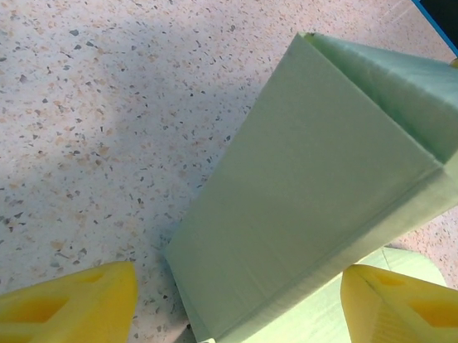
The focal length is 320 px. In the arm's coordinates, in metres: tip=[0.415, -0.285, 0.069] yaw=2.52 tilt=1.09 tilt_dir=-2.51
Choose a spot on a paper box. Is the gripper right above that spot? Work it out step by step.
Paper box: pixel (325, 170)
Going straight down, the gripper lands at: (235, 280)
Error right in the picture ≈ -0.001 m
Error up in the picture ≈ 0.017 m
Picture right, in the arm's axes = (cos(yaw), sin(yaw)) = (cos(2.52), sin(2.52)) = (-0.813, 0.582)
Picture up, in the arm's axes = (-sin(yaw), cos(yaw)) = (-0.582, -0.813)
Move = error right * picture right + error up * picture up = -0.001 * (-0.813, 0.582) + 0.017 * (-0.582, -0.813) = (-0.009, -0.014) m
New position = tip + move = (0.415, -0.285) + (-0.009, -0.014) = (0.406, -0.299) m
Length of the move = sqrt((-0.009)^2 + (-0.014)^2) = 0.017 m
Lined up (within 0.02 m)? 0.017 < 0.02, so yes
